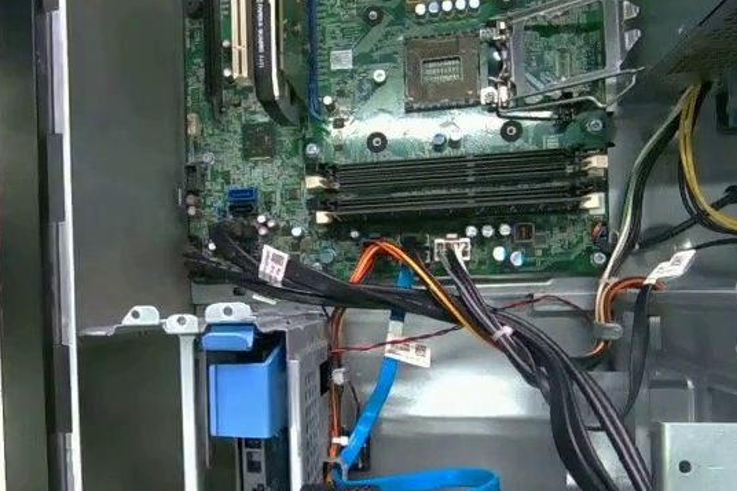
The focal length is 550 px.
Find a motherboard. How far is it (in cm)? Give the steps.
Position in the image: (407, 103)
Opposite edges: (187, 120), (612, 120)
Size in pixels = 612 − 187 = 425 px
Physical size ≈ 24.7 cm
Depth = focal length × physical size ÷ size in pixels = 550 × 24.7 ÷ 425 = 32.0 cm
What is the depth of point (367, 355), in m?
0.339
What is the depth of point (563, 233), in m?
0.301
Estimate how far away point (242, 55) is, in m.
0.326
